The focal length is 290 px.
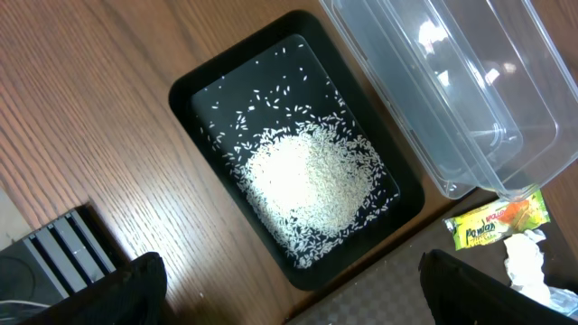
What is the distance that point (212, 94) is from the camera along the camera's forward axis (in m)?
0.339

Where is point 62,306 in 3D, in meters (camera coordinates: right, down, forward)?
(-0.047, 0.030, 0.060)

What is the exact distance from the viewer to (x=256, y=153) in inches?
13.65

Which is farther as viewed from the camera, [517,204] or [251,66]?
[517,204]

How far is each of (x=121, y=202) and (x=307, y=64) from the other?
268mm

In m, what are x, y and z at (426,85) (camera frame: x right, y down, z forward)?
(0.134, -0.077, 0.288)

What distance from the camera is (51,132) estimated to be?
31.8 centimetres

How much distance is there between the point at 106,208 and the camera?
0.325 m

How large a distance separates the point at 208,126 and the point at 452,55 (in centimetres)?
32.5

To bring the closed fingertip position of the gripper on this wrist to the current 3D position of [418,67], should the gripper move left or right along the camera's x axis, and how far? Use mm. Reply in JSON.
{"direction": "right", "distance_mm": 123}

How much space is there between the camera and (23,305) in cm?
30.2

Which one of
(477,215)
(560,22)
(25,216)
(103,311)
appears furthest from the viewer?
(560,22)

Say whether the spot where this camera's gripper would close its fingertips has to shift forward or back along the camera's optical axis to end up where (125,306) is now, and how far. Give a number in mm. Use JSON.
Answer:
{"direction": "back", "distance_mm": 21}

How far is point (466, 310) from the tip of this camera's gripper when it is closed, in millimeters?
50

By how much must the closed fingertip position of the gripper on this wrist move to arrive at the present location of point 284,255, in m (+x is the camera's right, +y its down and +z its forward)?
(-0.008, 0.077, 0.258)

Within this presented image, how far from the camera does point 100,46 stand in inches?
12.75

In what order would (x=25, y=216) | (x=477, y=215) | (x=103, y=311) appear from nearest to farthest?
1. (x=103, y=311)
2. (x=25, y=216)
3. (x=477, y=215)

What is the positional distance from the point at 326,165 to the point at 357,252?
0.114 metres

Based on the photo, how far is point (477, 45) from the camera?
0.365 meters

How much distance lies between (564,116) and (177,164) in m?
0.431

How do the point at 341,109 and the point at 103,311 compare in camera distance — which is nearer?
the point at 103,311

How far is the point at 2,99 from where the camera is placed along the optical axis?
1.022 ft

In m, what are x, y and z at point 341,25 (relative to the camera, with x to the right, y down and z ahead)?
(0.062, -0.168, 0.358)

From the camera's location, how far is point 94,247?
30.7cm

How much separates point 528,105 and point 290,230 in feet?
1.051
